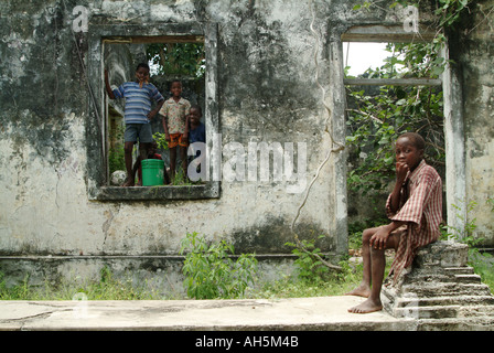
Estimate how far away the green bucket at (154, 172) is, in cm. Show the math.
Endpoints: (152, 158), (152, 186)
Real size ≈ 34.1 cm
Size in the image = 186 - 158 = 28 px
Focal length ≈ 490 px
Depth = focal length * real size / size in the image = 490 * 34.1 / 28 = 596.8 cm
